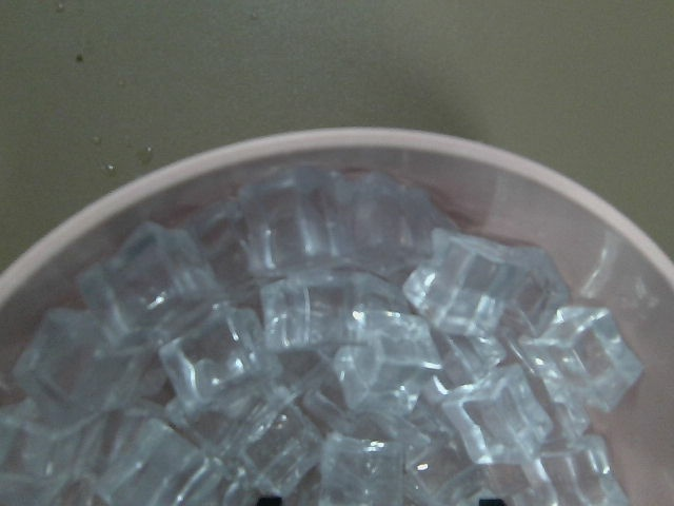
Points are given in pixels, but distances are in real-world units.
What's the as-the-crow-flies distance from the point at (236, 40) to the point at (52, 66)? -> 0.066 m
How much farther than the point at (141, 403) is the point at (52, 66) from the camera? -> 0.034 m
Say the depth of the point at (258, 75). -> 0.184 m
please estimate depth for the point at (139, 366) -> 0.131 m
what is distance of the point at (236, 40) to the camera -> 0.181 m
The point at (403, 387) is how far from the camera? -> 0.146 m
